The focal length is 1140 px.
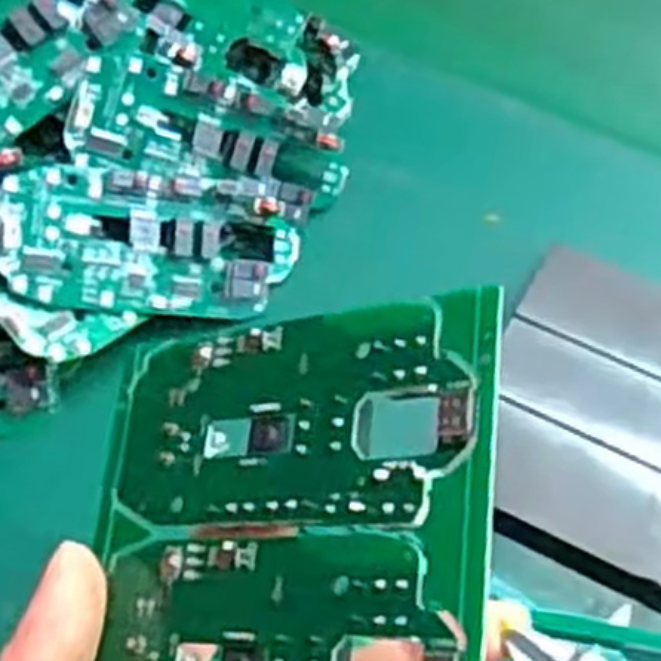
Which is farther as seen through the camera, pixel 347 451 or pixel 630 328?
pixel 630 328

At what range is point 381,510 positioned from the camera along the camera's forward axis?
225 mm

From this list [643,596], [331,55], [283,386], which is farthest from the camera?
[331,55]

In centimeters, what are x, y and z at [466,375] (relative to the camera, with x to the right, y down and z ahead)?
(2.7, 0.9, 22.2)

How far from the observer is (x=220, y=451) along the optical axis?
0.855 feet

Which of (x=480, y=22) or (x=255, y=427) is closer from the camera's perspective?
(x=255, y=427)

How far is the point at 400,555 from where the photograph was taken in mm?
220

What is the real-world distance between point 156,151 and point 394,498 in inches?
7.53

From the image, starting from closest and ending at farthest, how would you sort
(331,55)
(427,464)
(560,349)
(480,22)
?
(427,464), (560,349), (331,55), (480,22)

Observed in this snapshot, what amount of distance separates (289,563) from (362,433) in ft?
0.100

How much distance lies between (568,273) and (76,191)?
0.543 feet

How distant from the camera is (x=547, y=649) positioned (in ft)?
0.847

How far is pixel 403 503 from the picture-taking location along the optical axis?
0.731 ft

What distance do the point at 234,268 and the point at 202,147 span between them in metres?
0.042

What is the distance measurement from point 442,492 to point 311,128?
0.660 ft

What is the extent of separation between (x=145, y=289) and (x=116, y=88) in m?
0.066

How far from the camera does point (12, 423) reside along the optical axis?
0.370 meters

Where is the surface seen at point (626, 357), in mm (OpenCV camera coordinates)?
(96, 9, 369)

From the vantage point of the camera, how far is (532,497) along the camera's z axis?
344 mm

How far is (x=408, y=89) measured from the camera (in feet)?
1.446

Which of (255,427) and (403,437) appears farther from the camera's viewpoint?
(255,427)

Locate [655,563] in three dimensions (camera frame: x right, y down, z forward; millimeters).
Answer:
(95, 68, 333)

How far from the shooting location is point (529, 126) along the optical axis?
17.12 inches
